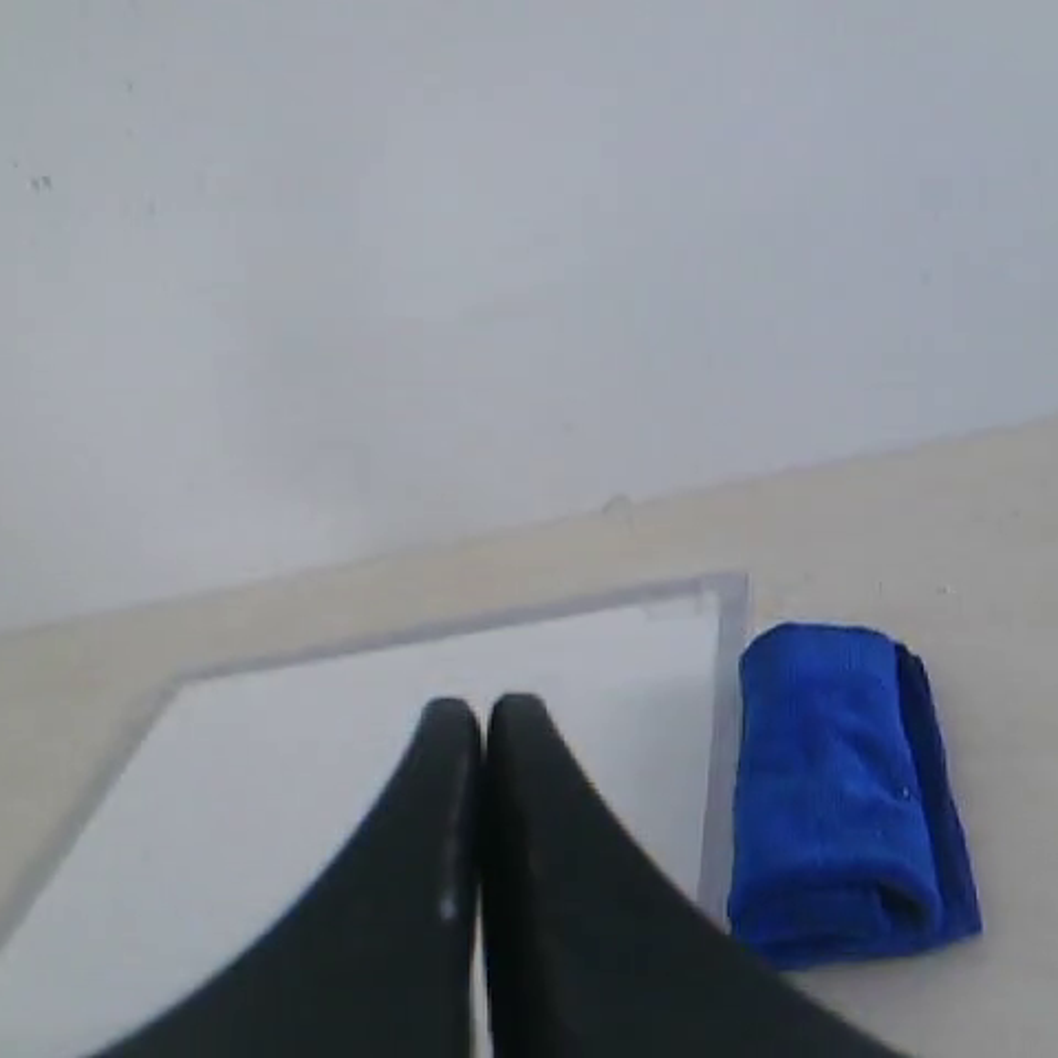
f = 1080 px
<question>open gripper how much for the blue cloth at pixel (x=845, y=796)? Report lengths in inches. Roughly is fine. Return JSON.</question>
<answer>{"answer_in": 3}</answer>
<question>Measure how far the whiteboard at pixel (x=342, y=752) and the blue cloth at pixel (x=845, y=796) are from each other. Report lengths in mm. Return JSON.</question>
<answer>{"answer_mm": 299}</answer>
